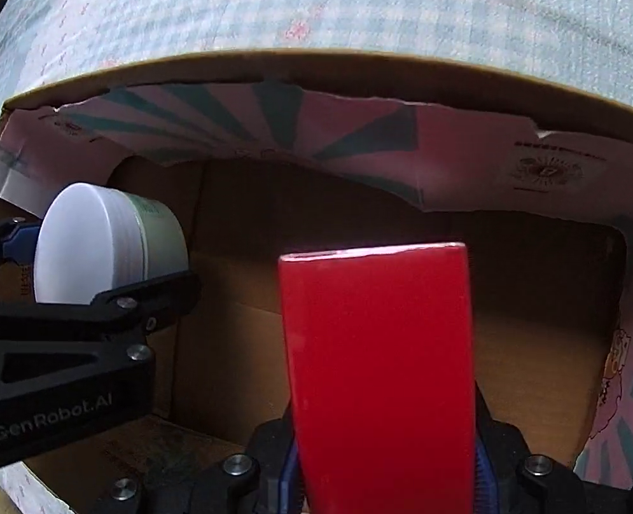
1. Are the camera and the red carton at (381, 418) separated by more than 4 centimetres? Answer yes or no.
Yes
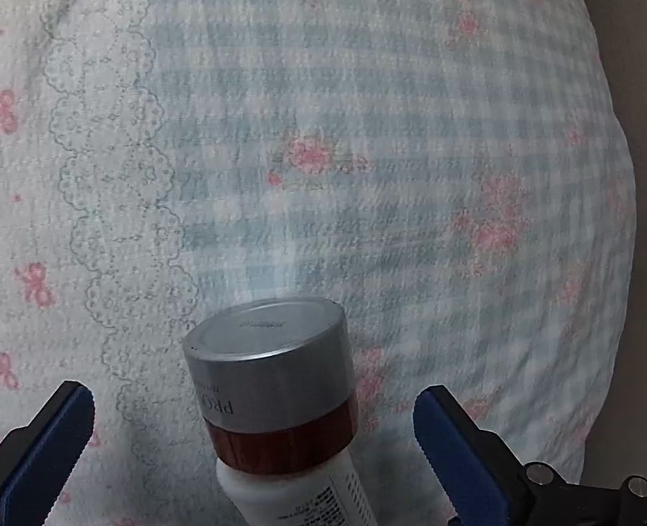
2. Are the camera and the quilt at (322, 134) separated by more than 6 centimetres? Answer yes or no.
Yes
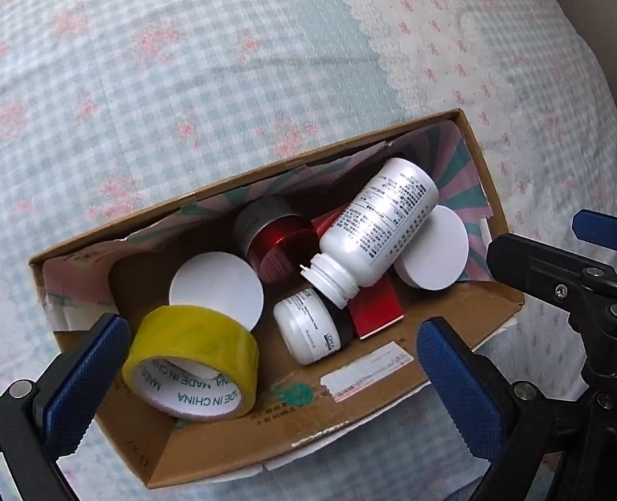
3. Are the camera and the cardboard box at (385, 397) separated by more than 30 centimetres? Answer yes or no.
No
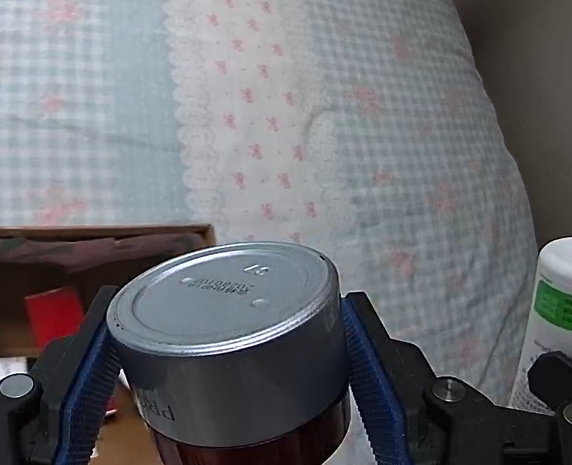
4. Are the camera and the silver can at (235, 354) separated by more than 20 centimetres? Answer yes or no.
No
